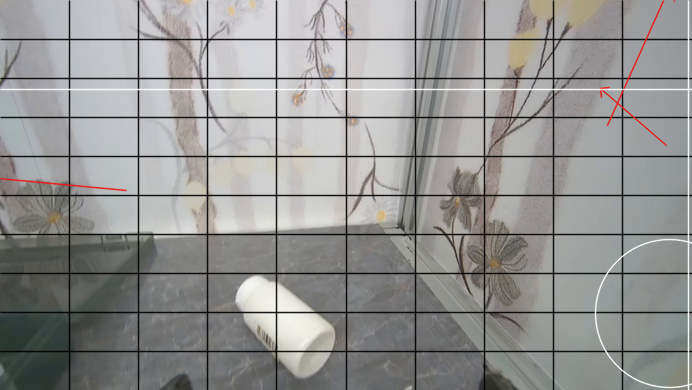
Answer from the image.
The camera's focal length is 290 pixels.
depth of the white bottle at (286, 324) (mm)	258
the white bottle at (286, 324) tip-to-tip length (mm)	116
